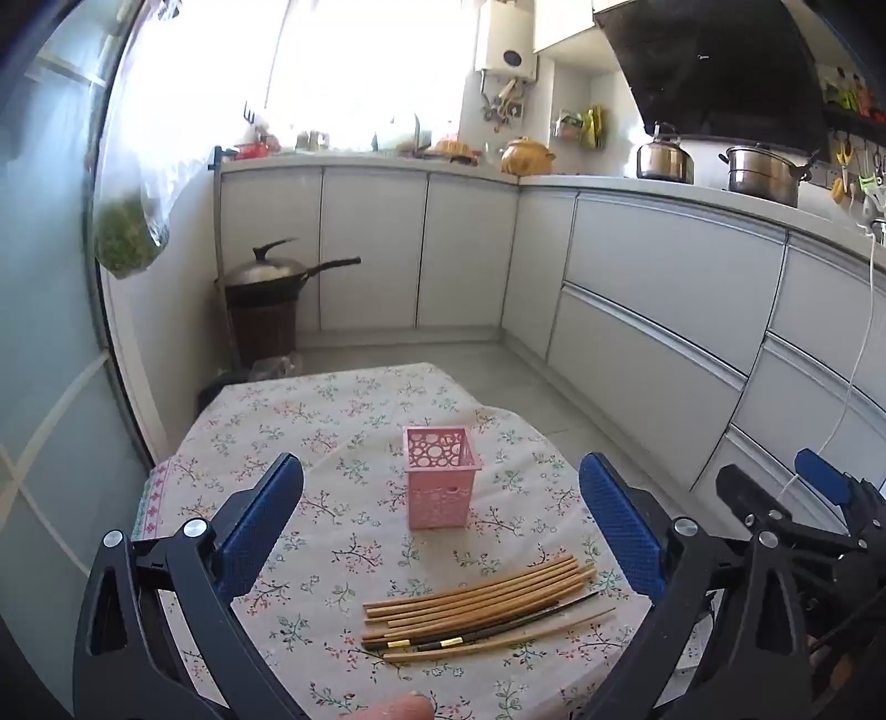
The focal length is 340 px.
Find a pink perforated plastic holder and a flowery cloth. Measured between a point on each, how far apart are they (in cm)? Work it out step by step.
Pink perforated plastic holder: pixel (447, 496), depth ~ 34.8 cm
Flowery cloth: pixel (346, 551), depth ~ 32.5 cm
Offset across the image ~ 12.9 cm
Depth offset = 34.8 - 32.5 = 2.3 cm
Total distance = sqrt(offset across the image**2 + depth offset**2) = sqrt(12.9**2 + 2.3**2) = 13.1 cm
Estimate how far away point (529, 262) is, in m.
1.315
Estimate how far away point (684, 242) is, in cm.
63.3
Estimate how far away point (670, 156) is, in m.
0.808
